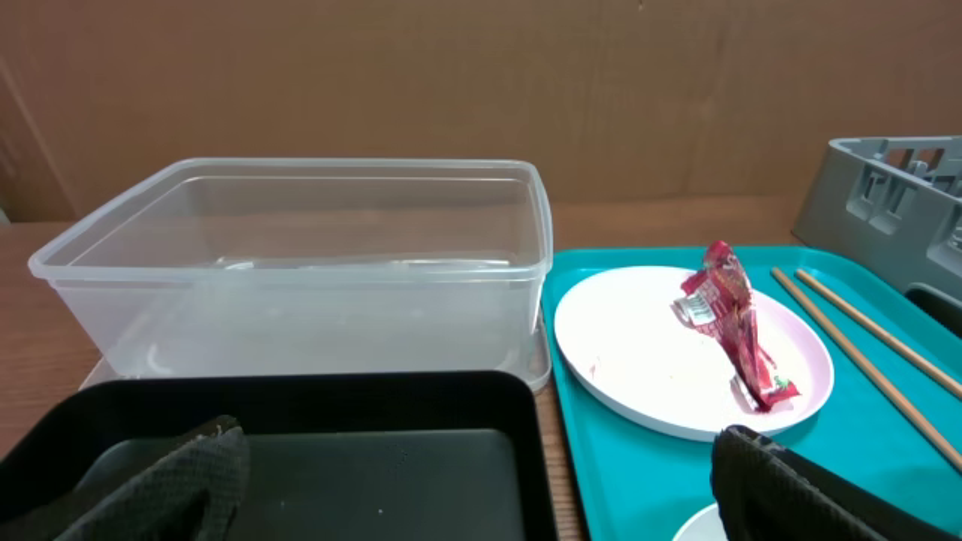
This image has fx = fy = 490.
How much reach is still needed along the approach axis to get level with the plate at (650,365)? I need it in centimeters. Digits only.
21
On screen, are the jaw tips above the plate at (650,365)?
no
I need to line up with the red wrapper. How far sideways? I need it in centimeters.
right 18
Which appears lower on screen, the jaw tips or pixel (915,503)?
pixel (915,503)
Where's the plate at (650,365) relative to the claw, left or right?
right
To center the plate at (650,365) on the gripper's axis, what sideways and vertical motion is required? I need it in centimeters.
right 12, down 14
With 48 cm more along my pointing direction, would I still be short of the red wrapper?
no
